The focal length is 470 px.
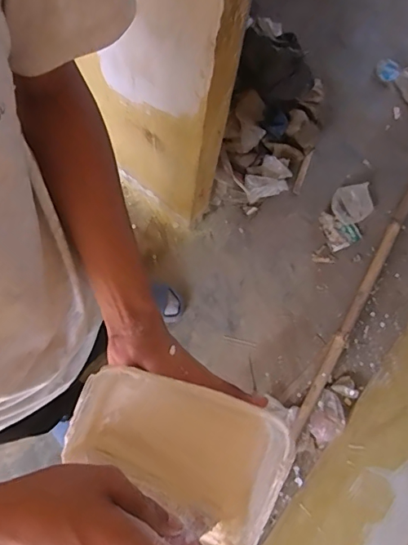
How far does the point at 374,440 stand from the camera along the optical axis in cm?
116.6

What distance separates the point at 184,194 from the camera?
127.7cm

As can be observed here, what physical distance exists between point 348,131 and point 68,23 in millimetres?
1492

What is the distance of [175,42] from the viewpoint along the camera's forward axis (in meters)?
0.75

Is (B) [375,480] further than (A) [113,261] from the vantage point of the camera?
Yes

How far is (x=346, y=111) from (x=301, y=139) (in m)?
0.24

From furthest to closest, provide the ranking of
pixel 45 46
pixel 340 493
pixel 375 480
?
pixel 340 493 > pixel 375 480 > pixel 45 46

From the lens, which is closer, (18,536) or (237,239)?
(18,536)

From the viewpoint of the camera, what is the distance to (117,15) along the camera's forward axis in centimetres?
34.1

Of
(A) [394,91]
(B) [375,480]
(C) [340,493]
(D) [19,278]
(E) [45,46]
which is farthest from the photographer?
(A) [394,91]

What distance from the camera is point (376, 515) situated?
3.075 feet

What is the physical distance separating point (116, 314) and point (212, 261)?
1.10m

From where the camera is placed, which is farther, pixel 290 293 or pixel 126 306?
pixel 290 293

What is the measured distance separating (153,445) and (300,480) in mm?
1069

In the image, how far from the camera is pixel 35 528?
0.935 feet

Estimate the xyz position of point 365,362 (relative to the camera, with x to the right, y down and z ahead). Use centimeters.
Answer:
(48.5, 26.9, 146.5)

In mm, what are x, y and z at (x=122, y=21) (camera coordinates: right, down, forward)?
(-63, -195, 347)

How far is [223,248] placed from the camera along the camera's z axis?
1.54m

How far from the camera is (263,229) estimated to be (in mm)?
1544

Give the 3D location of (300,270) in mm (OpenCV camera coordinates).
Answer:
(306, -8, 1508)

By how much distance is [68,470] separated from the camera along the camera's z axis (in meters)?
0.32

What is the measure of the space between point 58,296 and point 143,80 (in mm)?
645

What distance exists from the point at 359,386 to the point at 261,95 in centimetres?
94.2
